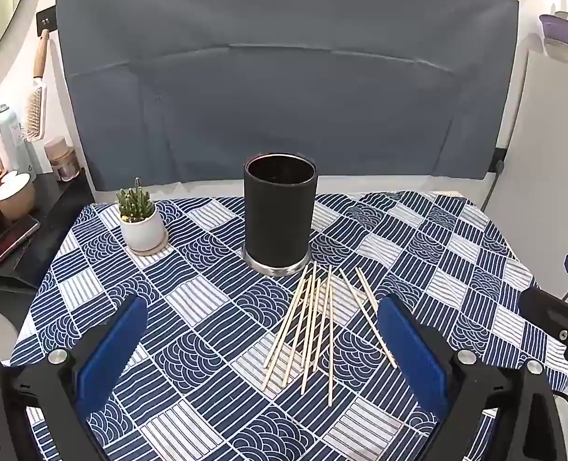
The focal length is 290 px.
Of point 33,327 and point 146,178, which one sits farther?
point 146,178

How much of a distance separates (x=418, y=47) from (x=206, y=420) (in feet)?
2.598

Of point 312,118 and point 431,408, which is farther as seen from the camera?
point 312,118

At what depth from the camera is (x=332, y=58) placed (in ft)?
1.685

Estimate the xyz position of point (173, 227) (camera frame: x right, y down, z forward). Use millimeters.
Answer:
(-219, -6, 536)

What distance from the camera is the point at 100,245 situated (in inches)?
18.79

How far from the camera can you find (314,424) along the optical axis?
280 millimetres

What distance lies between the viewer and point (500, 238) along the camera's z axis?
557 millimetres

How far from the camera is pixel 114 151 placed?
570 millimetres

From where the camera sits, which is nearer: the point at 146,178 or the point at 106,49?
the point at 106,49

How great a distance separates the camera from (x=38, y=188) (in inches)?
19.78

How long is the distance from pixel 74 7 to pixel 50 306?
60.2cm

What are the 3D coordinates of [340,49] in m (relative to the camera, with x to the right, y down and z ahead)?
(0.127, -0.375, 0.502)

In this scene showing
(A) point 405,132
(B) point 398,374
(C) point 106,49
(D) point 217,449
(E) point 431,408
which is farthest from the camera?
(A) point 405,132

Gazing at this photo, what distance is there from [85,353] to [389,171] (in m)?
0.765

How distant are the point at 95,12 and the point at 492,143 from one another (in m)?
1.121

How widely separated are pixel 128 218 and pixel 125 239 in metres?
0.041

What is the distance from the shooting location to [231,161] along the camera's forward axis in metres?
0.640

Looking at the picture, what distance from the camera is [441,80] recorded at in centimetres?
56.2

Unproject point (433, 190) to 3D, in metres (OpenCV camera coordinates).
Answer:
(0.462, -0.118, 0.785)

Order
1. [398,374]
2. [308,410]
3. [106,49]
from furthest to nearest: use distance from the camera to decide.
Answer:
[106,49] > [398,374] > [308,410]

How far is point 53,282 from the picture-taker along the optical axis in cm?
39.0

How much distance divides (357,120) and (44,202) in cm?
74.4
